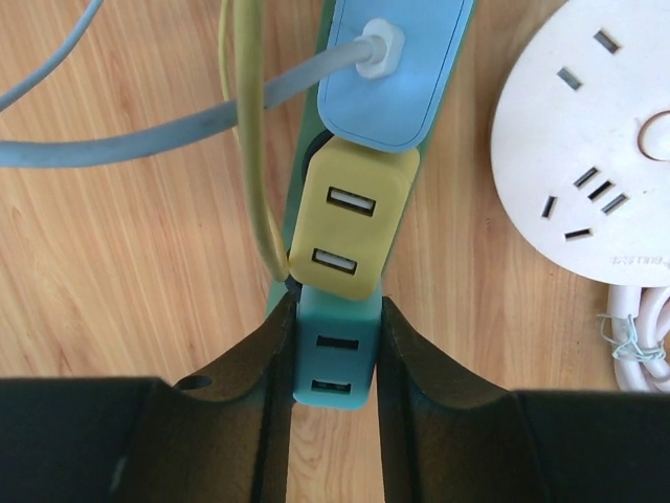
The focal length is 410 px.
the yellow plug near [357, 186] length ... 0.040 metres
the yellow plug near [357, 186] real width ... 0.025 metres
camera-to-yellow plug near [357, 186] distance ... 0.100 metres
